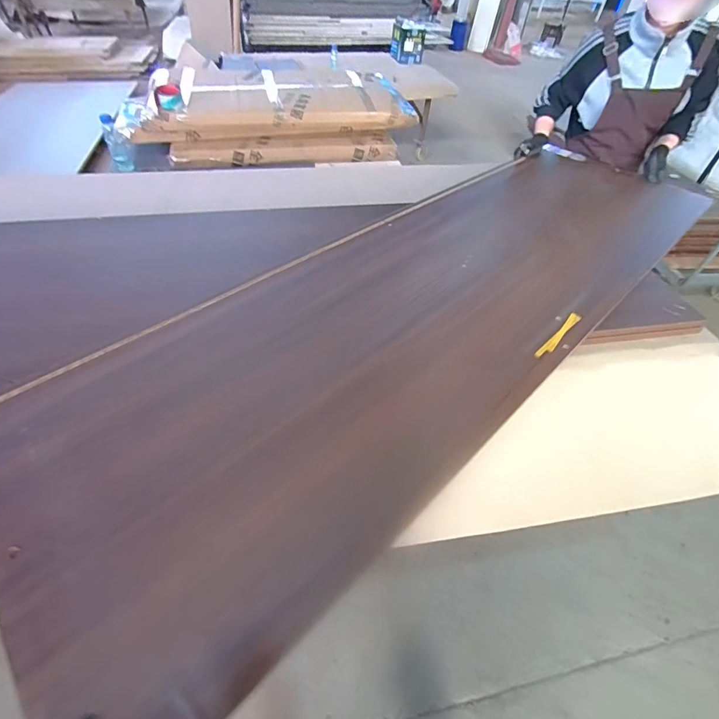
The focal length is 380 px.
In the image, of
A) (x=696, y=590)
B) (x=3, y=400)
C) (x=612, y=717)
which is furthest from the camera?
(x=696, y=590)

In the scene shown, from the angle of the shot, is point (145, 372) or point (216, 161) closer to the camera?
point (145, 372)

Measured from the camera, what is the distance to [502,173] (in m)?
1.260

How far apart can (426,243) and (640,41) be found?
0.906m

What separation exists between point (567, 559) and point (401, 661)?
580mm

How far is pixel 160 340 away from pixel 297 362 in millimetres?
250

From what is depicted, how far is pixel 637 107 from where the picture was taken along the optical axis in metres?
1.210

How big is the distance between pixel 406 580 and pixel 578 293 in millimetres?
936

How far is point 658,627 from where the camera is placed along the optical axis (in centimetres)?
116.2

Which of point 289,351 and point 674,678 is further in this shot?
point 674,678

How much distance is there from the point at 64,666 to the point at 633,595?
58.65 inches

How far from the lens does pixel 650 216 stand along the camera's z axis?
1.066m

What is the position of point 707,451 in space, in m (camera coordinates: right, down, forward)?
(0.766, 0.202, 0.840)

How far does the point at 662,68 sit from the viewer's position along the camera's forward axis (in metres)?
1.120

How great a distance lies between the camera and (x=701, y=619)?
1170 millimetres

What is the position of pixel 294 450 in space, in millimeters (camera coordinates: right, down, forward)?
(-97, 137, 573)

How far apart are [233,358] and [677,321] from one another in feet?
3.073

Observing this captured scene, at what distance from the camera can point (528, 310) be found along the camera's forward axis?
2.643ft

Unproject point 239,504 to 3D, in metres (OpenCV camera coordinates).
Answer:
(-0.164, 0.197, 0.518)

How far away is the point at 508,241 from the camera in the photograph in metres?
0.970

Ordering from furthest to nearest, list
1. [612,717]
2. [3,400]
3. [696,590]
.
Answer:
[696,590] > [612,717] > [3,400]

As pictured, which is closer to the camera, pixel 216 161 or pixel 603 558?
pixel 603 558

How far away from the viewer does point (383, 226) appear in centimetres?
100.7
